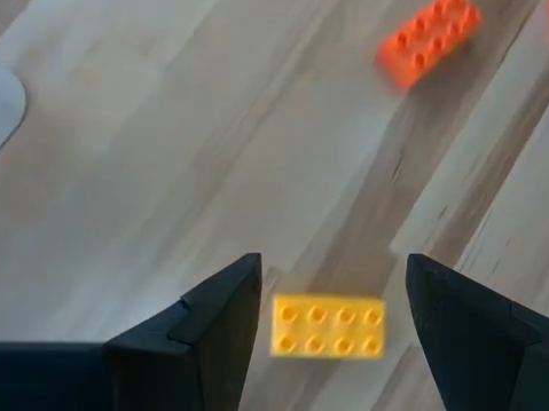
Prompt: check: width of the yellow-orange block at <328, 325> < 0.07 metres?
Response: yes

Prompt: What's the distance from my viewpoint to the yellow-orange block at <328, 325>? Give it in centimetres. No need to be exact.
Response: It's about 21 centimetres away.

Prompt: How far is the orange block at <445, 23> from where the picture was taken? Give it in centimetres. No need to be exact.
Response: Its depth is about 23 centimetres.

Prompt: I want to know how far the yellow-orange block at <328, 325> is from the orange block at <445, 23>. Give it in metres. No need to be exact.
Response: approx 0.20 metres

